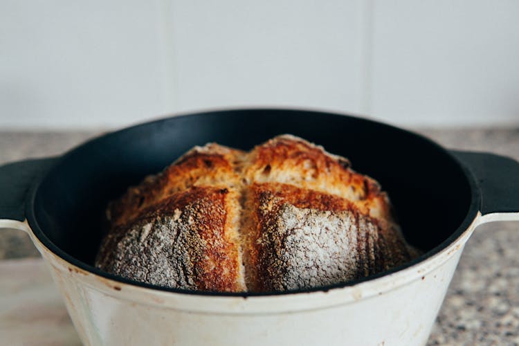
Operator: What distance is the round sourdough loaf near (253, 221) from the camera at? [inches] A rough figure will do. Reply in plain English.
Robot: The round sourdough loaf near (253, 221) sits about 19 inches away.
